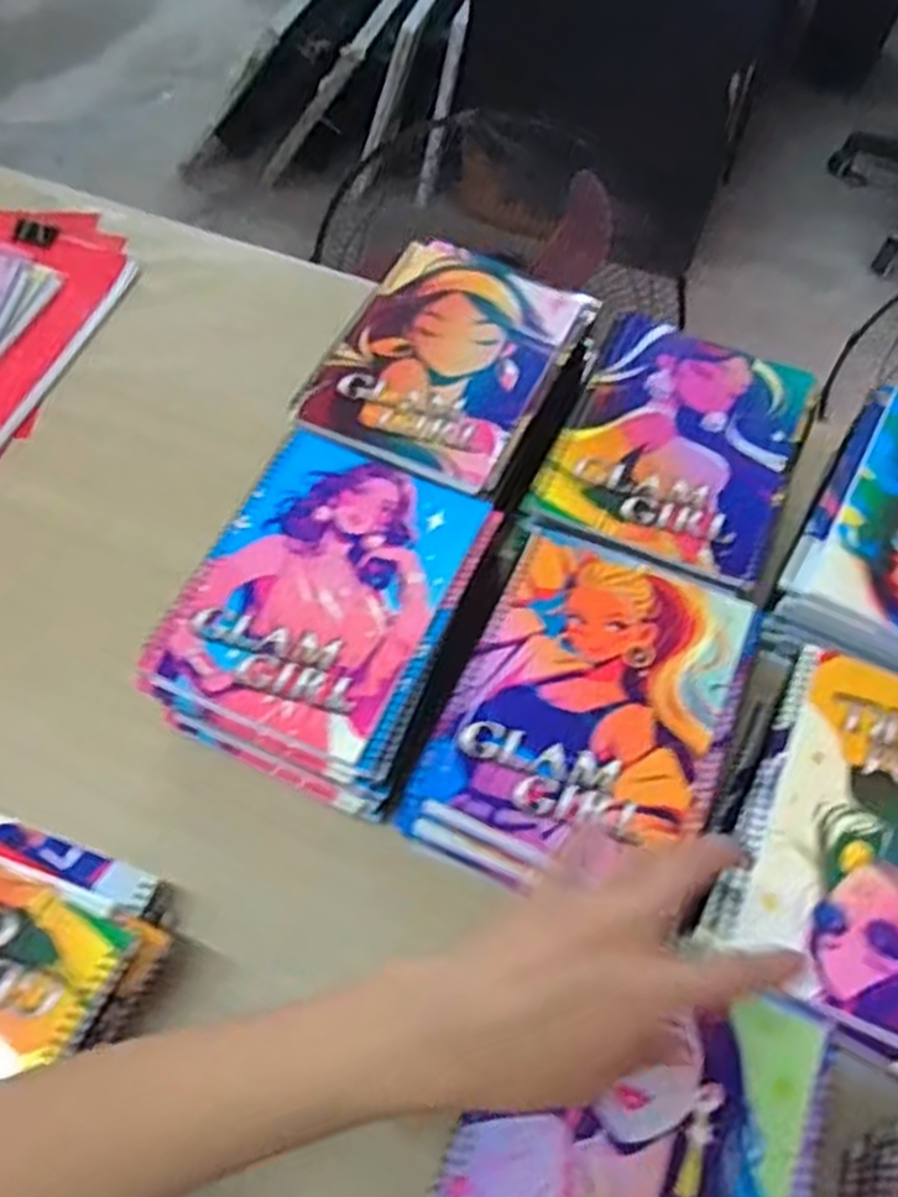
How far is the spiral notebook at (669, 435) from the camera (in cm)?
63.8
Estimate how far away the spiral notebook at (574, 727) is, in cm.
53.5
